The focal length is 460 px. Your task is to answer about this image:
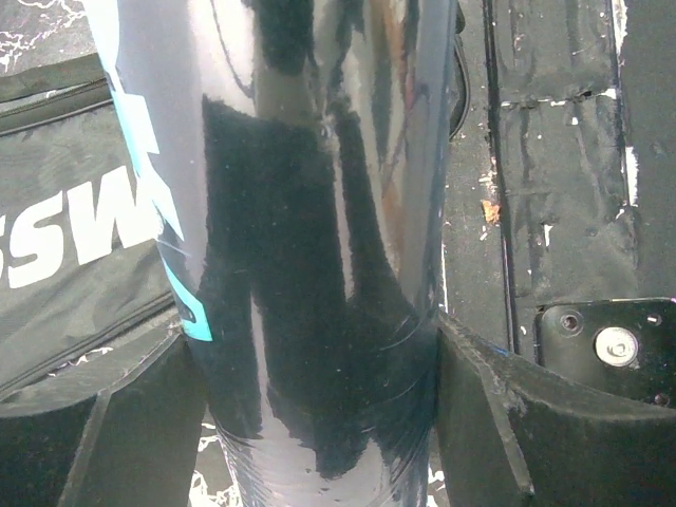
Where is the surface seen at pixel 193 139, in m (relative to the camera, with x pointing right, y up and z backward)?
(-0.022, 0.017, -0.069)

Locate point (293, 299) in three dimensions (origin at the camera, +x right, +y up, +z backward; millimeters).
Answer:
(-8, -8, -81)

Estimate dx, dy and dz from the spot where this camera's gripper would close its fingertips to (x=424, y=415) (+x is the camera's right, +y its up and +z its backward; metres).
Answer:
(0.028, -0.021, 0.036)

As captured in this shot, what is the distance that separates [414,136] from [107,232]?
25.6 centimetres

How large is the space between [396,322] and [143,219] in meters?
0.231

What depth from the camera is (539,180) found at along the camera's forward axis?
25.6 cm

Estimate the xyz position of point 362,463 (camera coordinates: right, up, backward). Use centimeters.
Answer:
(0.6, -4.8, -10.4)

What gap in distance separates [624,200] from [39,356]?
0.356 meters

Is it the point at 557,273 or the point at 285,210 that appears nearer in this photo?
the point at 285,210

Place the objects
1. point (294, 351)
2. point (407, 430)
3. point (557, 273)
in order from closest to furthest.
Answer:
point (294, 351), point (407, 430), point (557, 273)

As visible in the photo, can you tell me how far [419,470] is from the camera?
0.124 metres

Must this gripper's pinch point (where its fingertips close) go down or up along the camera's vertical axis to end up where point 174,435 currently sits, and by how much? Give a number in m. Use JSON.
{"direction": "down", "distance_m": 0.026}

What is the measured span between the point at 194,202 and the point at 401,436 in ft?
0.236

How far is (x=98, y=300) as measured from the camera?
0.277 meters

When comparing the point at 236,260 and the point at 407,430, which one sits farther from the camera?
the point at 407,430

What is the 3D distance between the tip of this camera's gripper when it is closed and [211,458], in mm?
170

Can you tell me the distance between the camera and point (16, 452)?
0.054 m

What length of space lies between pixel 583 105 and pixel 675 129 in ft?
0.153

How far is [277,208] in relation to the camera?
7.2cm

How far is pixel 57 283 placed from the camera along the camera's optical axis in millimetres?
277

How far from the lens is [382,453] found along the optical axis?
10.6cm

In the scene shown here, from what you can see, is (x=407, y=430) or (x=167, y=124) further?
(x=407, y=430)

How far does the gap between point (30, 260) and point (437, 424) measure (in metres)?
0.271

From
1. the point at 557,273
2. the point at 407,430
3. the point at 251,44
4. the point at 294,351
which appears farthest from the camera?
the point at 557,273

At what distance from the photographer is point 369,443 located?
0.335ft

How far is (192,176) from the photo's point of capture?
7.2 cm

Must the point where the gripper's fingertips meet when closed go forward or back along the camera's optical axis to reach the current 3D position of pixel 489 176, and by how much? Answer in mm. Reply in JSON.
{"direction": "forward", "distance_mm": 113}
